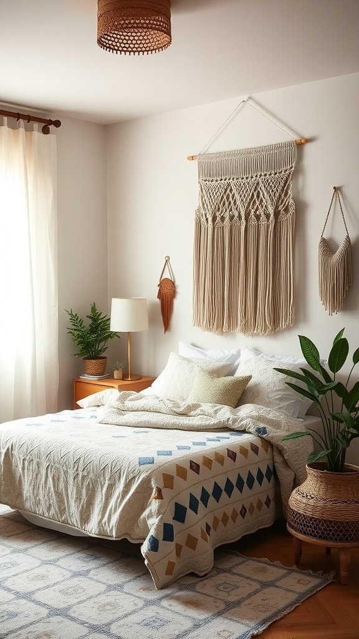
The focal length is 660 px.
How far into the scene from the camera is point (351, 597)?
291 centimetres

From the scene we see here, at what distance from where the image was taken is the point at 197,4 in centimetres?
309

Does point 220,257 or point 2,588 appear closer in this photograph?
point 2,588

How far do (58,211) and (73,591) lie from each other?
3.19m

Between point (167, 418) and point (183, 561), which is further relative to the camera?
point (167, 418)

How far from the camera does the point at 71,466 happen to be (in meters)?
3.36

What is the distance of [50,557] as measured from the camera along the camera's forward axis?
3.35 meters

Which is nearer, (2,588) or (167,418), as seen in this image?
(2,588)

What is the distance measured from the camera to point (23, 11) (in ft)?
10.4

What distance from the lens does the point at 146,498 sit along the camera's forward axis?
3051 mm

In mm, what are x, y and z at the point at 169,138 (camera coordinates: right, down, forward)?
(-81, -1425, 5230)

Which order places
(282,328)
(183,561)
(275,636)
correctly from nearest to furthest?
(275,636) < (183,561) < (282,328)

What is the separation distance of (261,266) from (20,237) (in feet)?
5.94

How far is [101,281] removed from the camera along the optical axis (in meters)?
5.72

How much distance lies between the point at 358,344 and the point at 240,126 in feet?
5.83

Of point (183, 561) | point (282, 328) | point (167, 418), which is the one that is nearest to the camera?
point (183, 561)

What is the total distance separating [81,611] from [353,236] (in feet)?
8.95

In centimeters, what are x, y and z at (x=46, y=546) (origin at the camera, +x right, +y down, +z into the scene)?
(-70, 120, 351)

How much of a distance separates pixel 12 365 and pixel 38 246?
932 mm

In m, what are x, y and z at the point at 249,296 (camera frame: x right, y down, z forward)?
(0.49, -0.16, 4.66)

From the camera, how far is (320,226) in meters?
4.37

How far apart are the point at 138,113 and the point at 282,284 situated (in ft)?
6.18

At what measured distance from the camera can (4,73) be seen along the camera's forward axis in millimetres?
4152
